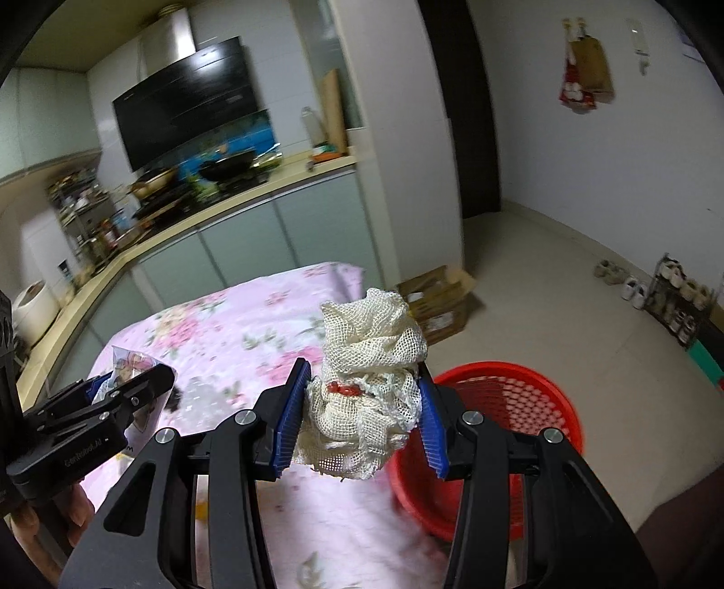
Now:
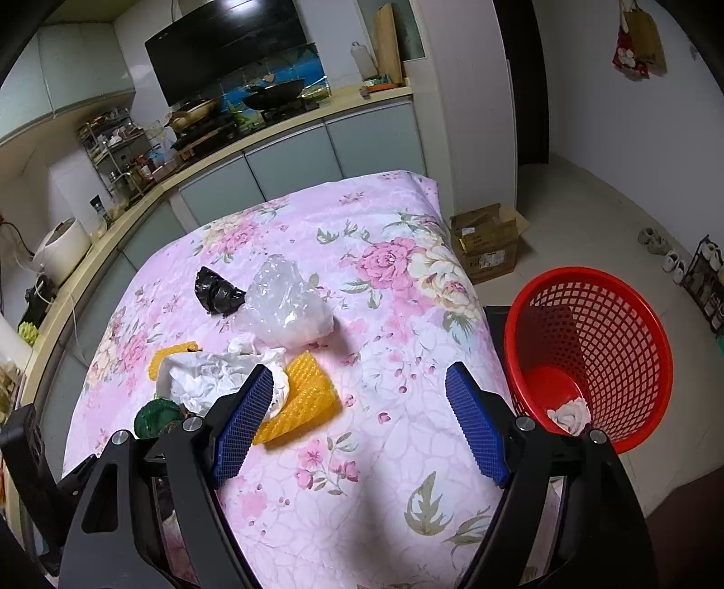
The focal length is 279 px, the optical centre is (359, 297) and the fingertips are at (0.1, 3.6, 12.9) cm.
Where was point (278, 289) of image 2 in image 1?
[198, 407]
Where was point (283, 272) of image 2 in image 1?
[202, 394]
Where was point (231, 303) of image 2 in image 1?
[173, 403]
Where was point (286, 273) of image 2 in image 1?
[205, 394]
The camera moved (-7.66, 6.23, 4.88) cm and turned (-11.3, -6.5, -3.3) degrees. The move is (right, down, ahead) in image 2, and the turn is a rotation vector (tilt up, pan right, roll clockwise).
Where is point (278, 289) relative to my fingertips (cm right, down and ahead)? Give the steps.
Match in image 1: (198, 407)
Lens distortion: too large to triangulate
Depth ≈ 22.9 cm
Right of the camera ≈ -6.9 cm
Down from the camera ≈ -0.7 cm
From the fingertips = (right, down, depth) - fingertips = (-6.9, -0.7, 22.9) - (0.1, 3.6, 12.9) = (-7.0, -4.3, 10.0) cm
Between the fingers? no
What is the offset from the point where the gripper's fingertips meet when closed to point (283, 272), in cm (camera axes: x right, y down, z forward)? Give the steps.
Match in image 1: (202, 394)
Lens distortion: too large to triangulate
Depth ≈ 23.0 cm
Right of the camera = (x - centre x) × depth / focal length = (283 - 359) × 23.0 / 279 = -6.3 cm
Down from the camera = (y - centre y) × depth / focal length = (272 - 297) × 23.0 / 279 = -2.1 cm
From the fingertips = (right, down, depth) - fingertips = (-6.3, -2.1, 23.0) - (0.1, 3.6, 12.9) = (-6.4, -5.7, 10.1) cm
Between the fingers? no
